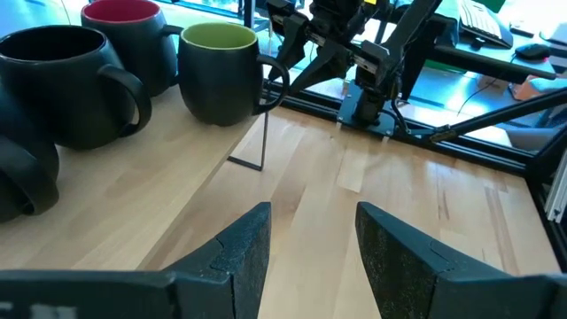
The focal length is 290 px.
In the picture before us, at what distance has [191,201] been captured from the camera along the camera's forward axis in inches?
11.38

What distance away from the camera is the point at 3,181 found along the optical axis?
20.2cm

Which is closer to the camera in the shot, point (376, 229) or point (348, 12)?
point (376, 229)

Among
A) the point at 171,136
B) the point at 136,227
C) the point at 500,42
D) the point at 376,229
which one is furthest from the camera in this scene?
the point at 500,42

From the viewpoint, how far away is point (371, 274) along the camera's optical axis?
90 millimetres

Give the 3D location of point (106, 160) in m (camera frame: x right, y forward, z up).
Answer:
(-0.194, 0.308, 0.002)

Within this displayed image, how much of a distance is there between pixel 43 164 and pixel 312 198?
1.201 feet

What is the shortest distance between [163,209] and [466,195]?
53.9 centimetres

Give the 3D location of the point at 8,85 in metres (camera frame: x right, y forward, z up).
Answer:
(-0.232, 0.238, 0.064)

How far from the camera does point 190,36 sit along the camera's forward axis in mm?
328

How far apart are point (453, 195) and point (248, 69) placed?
1.493 feet

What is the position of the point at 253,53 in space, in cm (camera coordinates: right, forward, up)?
(-3.6, 31.9, 12.1)

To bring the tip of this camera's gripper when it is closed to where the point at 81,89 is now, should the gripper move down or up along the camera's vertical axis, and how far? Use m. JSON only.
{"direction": "up", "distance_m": 0.086}

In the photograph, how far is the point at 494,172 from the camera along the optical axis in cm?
60.8

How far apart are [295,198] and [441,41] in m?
0.823

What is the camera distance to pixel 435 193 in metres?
0.541

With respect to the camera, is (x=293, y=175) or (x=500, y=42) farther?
(x=500, y=42)

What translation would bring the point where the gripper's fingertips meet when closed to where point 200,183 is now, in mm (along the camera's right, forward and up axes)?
(-100, 192, -3)

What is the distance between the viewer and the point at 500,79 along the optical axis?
0.923 meters

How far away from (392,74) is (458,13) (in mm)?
697

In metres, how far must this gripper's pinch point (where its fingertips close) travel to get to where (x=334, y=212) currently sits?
0.385

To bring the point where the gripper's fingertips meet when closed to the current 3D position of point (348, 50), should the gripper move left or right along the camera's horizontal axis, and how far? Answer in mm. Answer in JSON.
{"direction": "right", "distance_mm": 64}

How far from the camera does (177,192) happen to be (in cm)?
28.9

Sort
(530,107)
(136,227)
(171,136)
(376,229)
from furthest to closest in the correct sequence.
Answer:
(530,107)
(171,136)
(136,227)
(376,229)

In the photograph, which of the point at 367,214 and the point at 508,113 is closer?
the point at 367,214

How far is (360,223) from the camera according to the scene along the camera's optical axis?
100 millimetres

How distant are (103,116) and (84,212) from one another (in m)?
0.094
